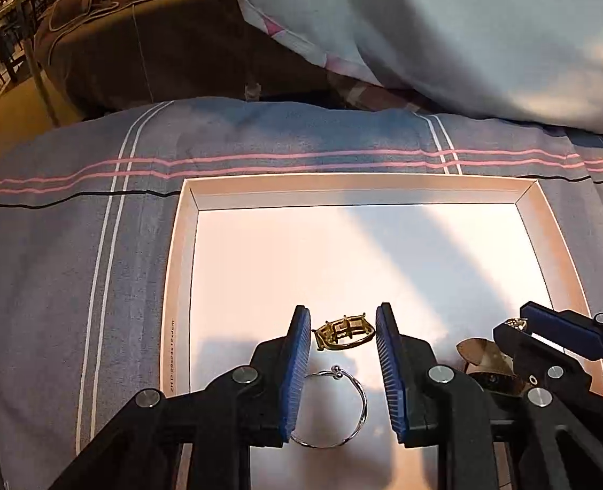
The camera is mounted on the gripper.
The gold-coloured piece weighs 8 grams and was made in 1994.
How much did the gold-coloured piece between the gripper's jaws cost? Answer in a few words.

Can't tell from the photo.

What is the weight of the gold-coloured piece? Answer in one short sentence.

The gold-coloured piece weighs 8 grams.

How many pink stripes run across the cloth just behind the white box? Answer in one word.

Two

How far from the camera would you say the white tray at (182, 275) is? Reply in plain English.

The depth is 20.5 cm.

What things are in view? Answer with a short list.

Shallow white box, gold-coloured piece, thin silver hoop, black grippers, striped cloth.

